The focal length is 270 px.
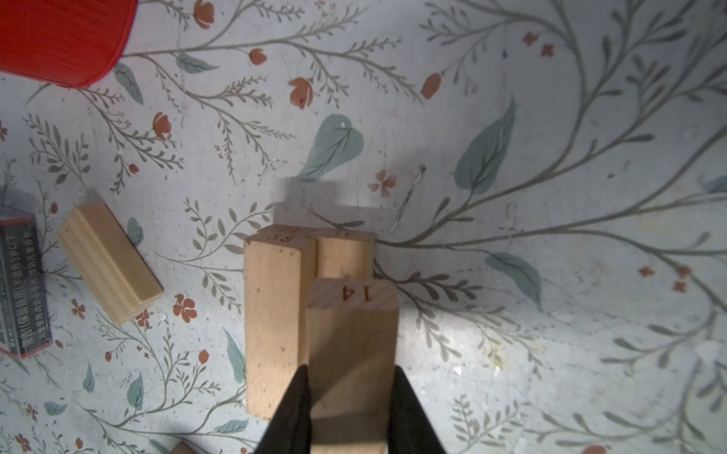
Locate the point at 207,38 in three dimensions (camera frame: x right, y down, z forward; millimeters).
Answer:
(-69, -78, 117)

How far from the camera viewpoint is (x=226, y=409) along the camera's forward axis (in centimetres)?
16.0

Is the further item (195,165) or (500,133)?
(195,165)

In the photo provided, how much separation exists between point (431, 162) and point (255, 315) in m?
0.089

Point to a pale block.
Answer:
[351, 338]

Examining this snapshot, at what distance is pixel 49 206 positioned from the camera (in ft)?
0.531

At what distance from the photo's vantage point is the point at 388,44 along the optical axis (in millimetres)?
102

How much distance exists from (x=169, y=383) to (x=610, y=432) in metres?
0.229

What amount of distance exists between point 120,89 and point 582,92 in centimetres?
20.2

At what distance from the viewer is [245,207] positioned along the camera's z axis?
129 millimetres

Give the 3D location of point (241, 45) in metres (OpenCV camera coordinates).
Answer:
(-0.053, -0.073, 0.114)

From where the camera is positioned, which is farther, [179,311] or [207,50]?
[179,311]

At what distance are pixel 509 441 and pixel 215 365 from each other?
0.155m

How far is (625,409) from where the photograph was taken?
4.28 inches

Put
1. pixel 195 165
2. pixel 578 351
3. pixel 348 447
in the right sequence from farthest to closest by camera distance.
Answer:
pixel 195 165, pixel 578 351, pixel 348 447

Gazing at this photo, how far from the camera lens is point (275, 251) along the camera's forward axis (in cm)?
9.7

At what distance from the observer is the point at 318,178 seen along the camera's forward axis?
11.8 centimetres

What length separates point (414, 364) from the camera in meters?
0.125
